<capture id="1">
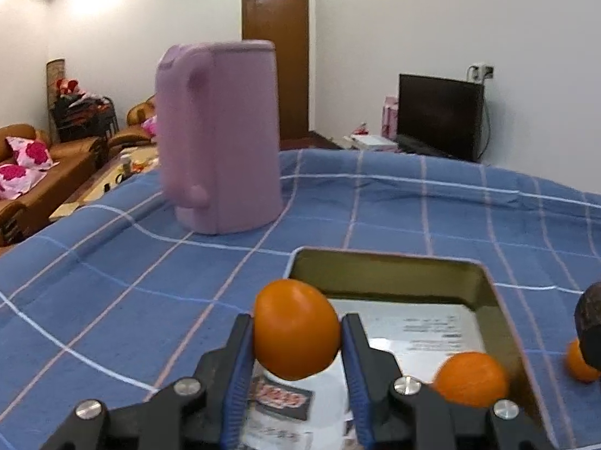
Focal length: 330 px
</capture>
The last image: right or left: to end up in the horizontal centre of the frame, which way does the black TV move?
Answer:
Left.
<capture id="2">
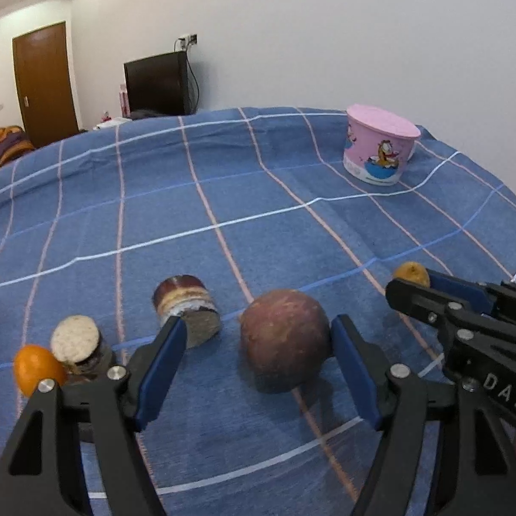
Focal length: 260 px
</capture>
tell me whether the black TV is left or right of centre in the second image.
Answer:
Left.
